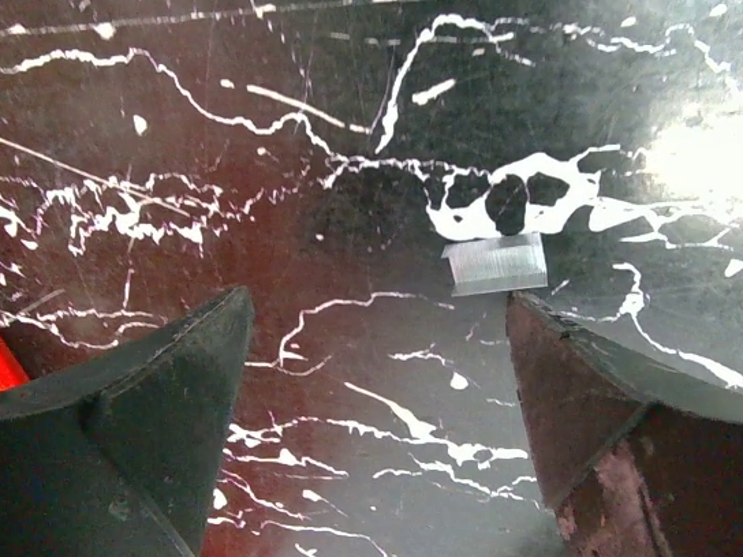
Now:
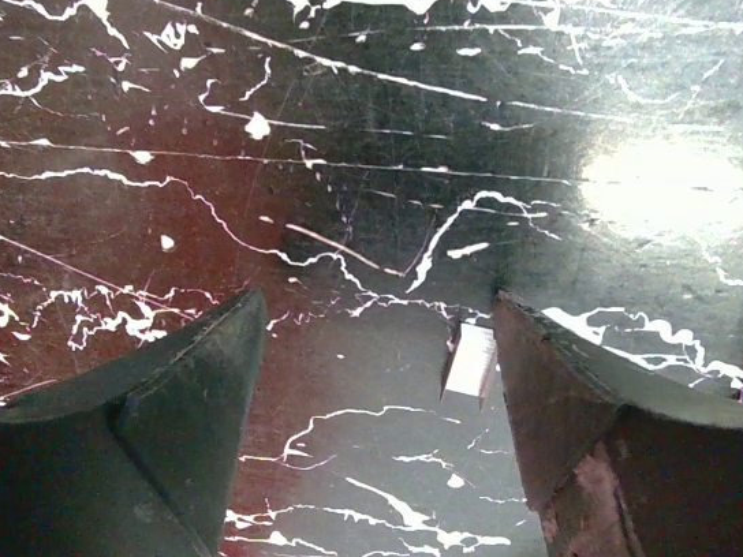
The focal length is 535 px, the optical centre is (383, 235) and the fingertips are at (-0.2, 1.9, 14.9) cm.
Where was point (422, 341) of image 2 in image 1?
[401, 209]
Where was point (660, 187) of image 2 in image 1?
out of view
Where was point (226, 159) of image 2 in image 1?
[180, 20]
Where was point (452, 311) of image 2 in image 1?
[427, 170]
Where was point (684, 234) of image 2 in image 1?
[680, 37]
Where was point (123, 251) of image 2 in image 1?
[103, 140]
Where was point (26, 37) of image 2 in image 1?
out of view
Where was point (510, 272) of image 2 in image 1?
[482, 113]
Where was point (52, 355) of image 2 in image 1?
[57, 262]
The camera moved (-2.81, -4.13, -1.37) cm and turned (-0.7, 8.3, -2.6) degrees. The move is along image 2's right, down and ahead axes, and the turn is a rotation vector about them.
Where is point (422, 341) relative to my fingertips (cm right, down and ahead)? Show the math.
In image 1: (401, 209)
Lens distortion: small
With the camera's turn undone = (401, 209) rotated by (0.7, -8.3, 2.6) degrees = (325, 201)
Shift in y = 201 - 341 = -140 px
Pixels from centre = 201 - 235 = -34 px
Depth = (focal length * move down - pixels from centre * move ahead) / shift = (535 * (-4.13) - (-34) * (-1.37)) / (-140) = (-2209.55 - 46.58) / (-140) = -2256.13 / (-140) = 16.1 cm
Right of the camera = (x - centre x) * depth / focal length = (422 - 383) * 16.1 / 535 = 1.2 cm
Down from the camera = (y - centre y) * depth / focal length = (341 - 235) * 16.1 / 535 = 3.2 cm
Offset = (right, down, depth) - fingertips = (1.2, 3.2, 16.1) - (-0.2, 1.9, 14.9) = (1.4, 1.3, 1.2) cm
If I closed now, would that point be between the fingertips? maybe
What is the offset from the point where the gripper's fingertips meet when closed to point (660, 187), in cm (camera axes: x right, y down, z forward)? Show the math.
In image 1: out of view, so can't triangulate
Estimated depth ≈ 13.1 cm
Right of the camera = (x - centre x) * depth / focal length = (660 - 383) * 13.1 / 535 = 6.8 cm
Down from the camera = (y - centre y) * depth / focal length = (187 - 235) * 13.1 / 535 = -1.2 cm
Offset = (right, down, depth) - fingertips = (6.8, -1.2, 13.1) - (-0.2, 1.9, 14.9) = (7.0, -3.1, -1.8) cm
If I closed now, would that point be between the fingertips? no
